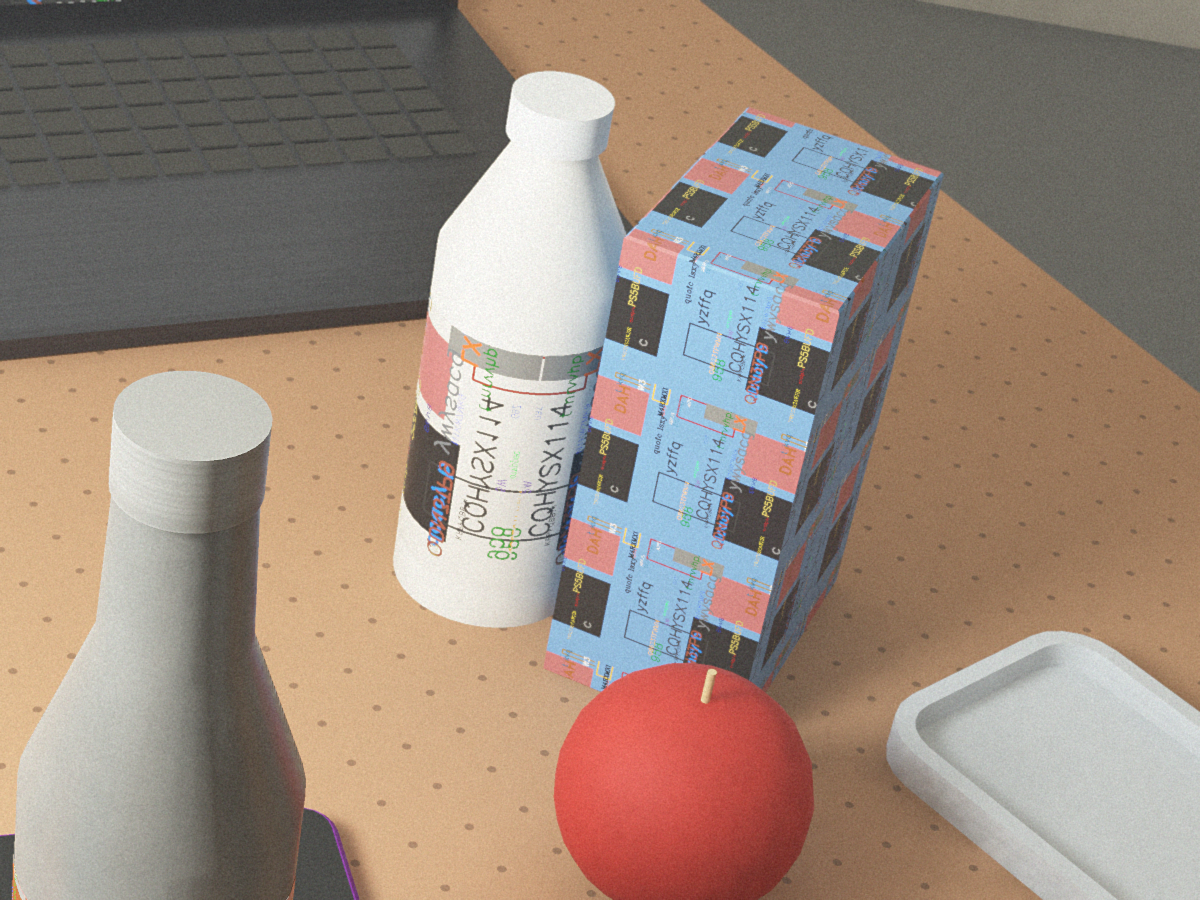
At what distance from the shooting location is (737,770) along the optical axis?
2.271ft

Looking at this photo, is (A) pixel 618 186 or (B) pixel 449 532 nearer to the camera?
(B) pixel 449 532

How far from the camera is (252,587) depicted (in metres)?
0.511

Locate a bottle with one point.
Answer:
(512, 364)

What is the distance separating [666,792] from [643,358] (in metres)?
0.127

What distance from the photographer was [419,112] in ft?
3.520

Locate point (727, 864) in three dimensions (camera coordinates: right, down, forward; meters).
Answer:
(0.034, 0.111, 0.693)

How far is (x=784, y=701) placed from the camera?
816 mm

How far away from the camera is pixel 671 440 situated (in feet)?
2.455

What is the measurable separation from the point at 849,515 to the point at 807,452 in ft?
0.385

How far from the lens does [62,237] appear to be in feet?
3.121

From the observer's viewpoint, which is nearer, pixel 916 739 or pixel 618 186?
pixel 916 739

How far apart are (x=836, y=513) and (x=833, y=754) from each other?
0.077 meters

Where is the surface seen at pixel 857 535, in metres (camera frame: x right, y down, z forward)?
(0.089, 0.030, 0.897)

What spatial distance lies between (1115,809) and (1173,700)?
0.168 ft

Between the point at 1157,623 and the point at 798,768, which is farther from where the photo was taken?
the point at 1157,623

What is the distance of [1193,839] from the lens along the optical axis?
788 mm

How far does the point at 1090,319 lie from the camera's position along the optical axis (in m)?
1.046
